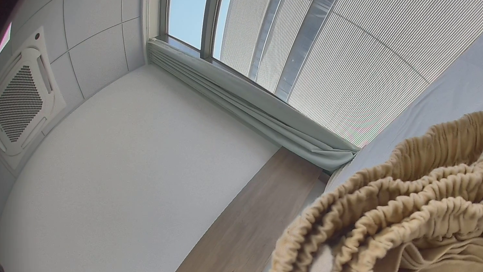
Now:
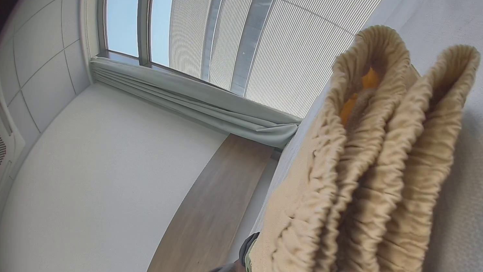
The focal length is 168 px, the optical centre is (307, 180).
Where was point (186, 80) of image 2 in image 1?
[249, 86]
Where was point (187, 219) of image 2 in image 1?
[229, 226]
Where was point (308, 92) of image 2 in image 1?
[371, 124]
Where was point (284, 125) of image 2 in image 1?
[340, 150]
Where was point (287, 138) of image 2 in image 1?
[340, 165]
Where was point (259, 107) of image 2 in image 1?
[319, 128]
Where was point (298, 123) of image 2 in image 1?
[354, 152]
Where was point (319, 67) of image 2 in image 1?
[388, 101]
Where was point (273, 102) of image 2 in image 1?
[333, 126]
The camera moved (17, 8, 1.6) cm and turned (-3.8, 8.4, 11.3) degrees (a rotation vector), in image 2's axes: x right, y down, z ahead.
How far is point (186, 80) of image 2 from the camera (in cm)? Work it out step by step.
Same point in image 1: (249, 86)
Lens distortion: too large to triangulate
Depth by eye: about 92.8 cm
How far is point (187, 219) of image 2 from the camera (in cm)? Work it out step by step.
Same point in image 1: (229, 226)
Lens distortion: too large to triangulate
Depth by eye: about 84.3 cm
